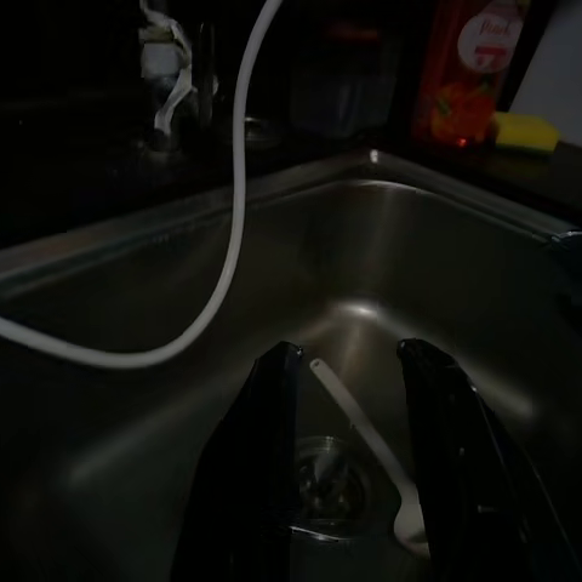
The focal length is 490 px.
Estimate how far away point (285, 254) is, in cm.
51.5
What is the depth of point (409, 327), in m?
0.590
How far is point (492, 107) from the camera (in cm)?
57.0
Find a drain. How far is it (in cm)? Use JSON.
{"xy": [332, 481], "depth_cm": 45.0}
